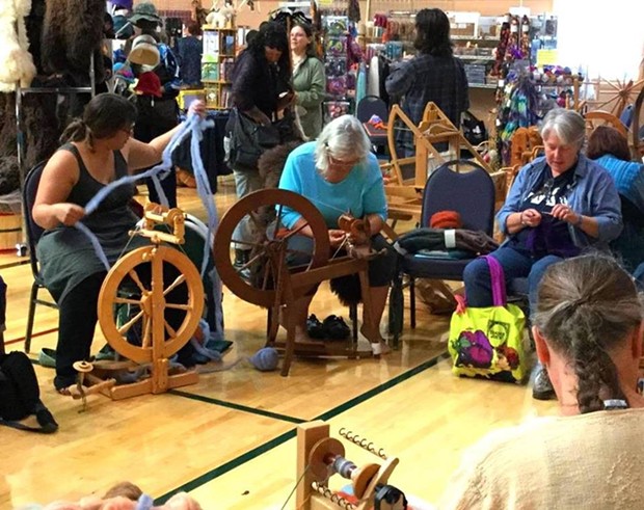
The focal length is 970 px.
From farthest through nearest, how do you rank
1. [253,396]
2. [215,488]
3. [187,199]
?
[187,199] > [253,396] > [215,488]

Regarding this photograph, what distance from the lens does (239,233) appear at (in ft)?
13.9

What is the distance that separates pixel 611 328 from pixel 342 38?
660cm

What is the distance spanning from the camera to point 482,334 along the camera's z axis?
3.90 m

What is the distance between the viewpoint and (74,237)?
374 cm

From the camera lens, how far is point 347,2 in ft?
26.9

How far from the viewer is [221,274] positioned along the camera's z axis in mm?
3854

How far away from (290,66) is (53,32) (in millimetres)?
1429

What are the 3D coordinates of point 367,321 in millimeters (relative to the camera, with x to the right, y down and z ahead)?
(196, 288, 4219)

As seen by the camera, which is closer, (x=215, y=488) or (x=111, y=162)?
(x=215, y=488)

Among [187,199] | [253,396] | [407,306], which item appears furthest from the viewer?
[187,199]

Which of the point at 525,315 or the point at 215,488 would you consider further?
the point at 525,315

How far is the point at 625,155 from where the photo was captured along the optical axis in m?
4.34

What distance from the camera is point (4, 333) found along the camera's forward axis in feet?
14.4

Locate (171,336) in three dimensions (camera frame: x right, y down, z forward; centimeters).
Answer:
(-58, 32, 378)

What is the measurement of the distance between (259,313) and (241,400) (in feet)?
4.12

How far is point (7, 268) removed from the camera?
5.70 metres

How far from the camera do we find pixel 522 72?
6461mm

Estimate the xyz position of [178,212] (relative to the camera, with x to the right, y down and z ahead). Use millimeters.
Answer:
(-541, -160, 3658)

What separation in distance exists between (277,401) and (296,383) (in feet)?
0.75

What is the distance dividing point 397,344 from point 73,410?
1.54 metres

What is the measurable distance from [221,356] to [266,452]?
3.57 ft

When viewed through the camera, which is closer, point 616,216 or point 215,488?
point 215,488
